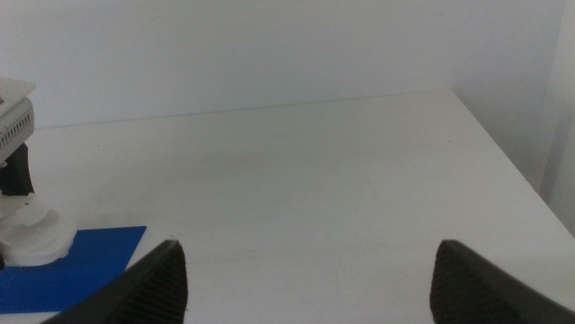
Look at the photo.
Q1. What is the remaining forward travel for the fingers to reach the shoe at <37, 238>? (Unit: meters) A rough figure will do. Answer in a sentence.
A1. The forward offset of the shoe at <37, 238> from the gripper's fingertips along the gripper's pointing direction is 0.20 m.

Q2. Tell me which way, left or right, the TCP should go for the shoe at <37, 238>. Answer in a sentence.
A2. Relative to the end effector, the shoe at <37, 238> falls on the left.

